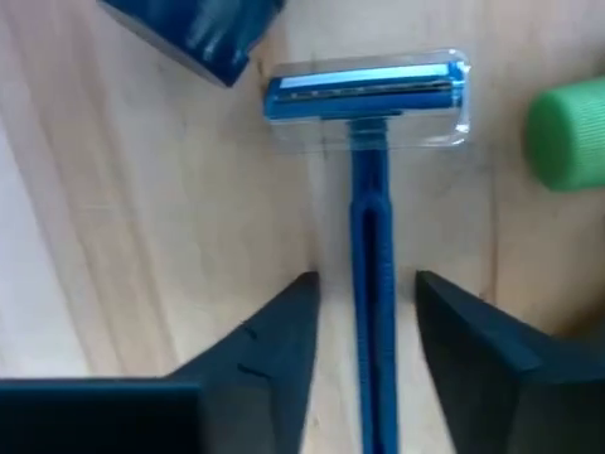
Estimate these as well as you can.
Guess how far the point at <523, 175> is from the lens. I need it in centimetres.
9.1 centimeters
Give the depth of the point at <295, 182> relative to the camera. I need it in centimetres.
9.4 centimeters
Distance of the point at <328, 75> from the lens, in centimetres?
8.1 centimeters
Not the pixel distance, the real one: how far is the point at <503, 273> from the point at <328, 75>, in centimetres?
6.3 centimeters
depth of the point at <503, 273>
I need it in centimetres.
9.8 centimeters
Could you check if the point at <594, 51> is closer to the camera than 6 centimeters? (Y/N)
N
